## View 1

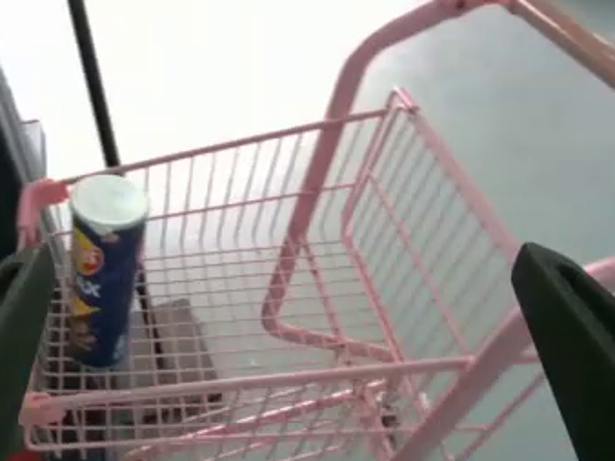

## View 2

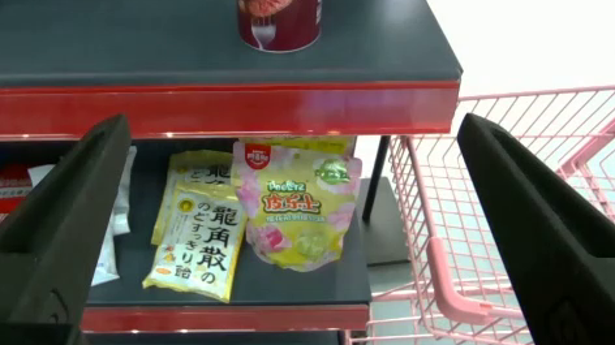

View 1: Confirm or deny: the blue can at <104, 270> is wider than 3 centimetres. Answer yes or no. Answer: Yes
